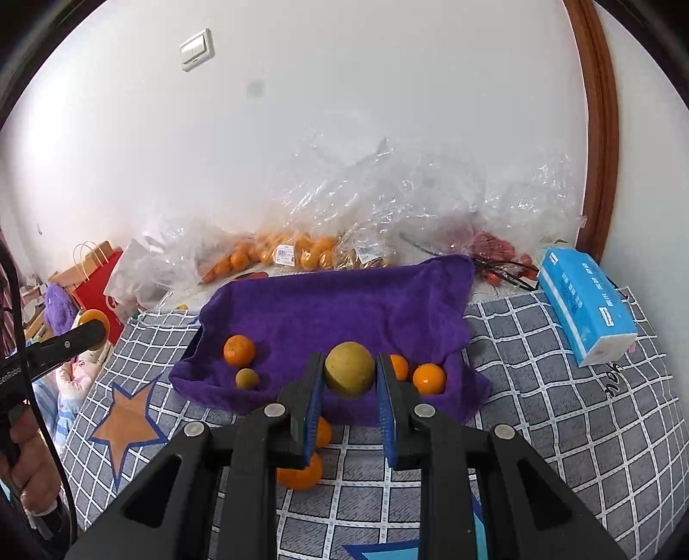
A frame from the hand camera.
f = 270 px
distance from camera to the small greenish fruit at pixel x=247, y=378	0.27 metres
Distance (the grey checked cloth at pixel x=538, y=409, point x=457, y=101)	0.47 metres
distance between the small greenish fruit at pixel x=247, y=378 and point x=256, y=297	0.16 metres
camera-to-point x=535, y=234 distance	0.37 metres
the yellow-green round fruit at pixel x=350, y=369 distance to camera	0.10 metres
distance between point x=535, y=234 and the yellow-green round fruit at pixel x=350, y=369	0.43 metres
